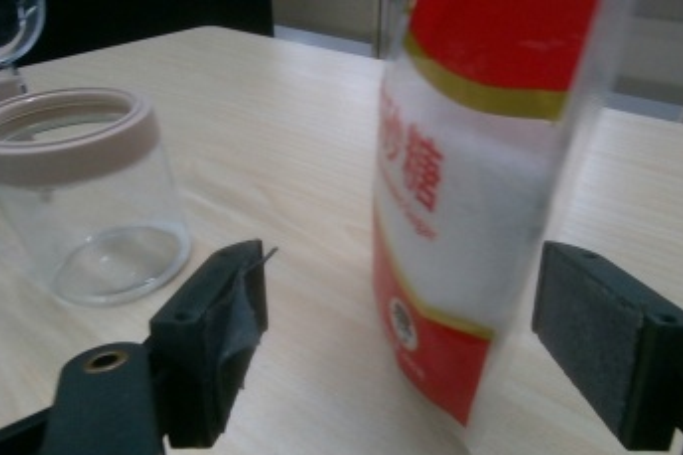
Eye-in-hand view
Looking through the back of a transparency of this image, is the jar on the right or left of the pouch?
Right
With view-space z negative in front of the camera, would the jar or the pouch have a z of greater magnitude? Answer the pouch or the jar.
The jar
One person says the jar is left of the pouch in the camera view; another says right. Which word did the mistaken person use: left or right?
Right
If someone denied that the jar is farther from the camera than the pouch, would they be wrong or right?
Wrong
